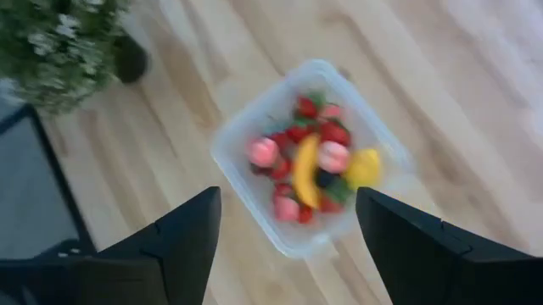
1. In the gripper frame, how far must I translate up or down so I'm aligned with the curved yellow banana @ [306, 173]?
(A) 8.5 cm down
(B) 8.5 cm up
A
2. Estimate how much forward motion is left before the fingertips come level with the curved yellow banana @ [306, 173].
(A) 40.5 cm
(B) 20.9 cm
B
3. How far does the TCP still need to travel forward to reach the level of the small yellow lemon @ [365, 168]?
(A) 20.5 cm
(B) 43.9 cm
A
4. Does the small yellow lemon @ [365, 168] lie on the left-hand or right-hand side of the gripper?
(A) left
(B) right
B
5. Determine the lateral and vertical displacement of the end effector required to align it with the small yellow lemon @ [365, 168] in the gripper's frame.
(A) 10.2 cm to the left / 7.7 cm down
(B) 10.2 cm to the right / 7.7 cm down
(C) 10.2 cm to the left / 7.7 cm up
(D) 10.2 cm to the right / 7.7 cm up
B
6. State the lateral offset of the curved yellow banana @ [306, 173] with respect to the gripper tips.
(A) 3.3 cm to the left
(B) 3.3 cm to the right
B
